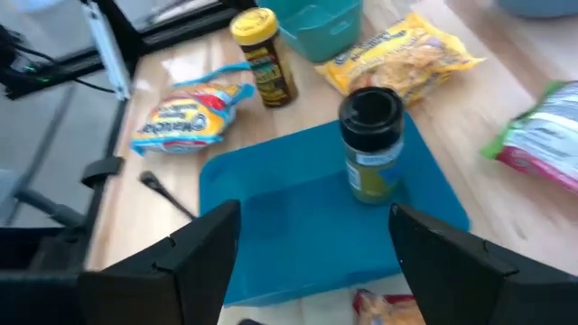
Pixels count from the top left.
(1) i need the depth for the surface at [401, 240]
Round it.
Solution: About 9cm
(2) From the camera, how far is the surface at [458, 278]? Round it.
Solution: About 7cm
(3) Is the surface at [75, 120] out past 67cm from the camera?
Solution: Yes
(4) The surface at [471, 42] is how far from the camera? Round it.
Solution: About 35cm
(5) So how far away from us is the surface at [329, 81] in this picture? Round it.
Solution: About 38cm
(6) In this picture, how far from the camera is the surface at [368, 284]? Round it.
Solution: About 24cm
